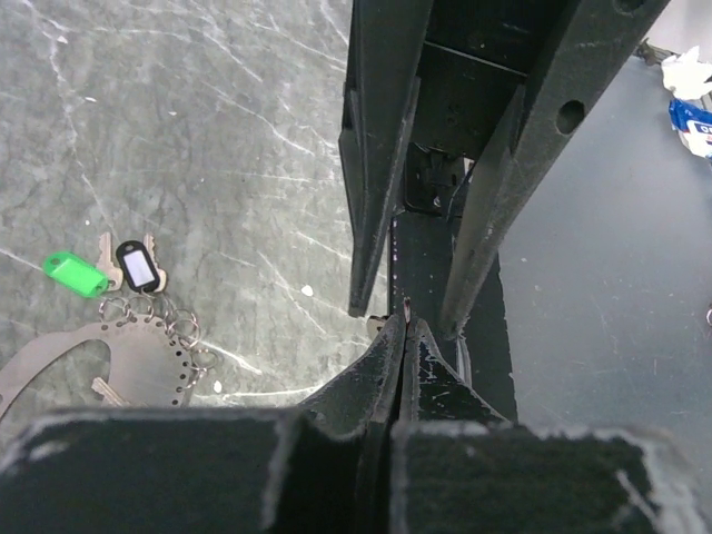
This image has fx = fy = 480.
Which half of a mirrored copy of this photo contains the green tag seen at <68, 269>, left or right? right
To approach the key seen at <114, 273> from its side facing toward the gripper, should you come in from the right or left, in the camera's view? right
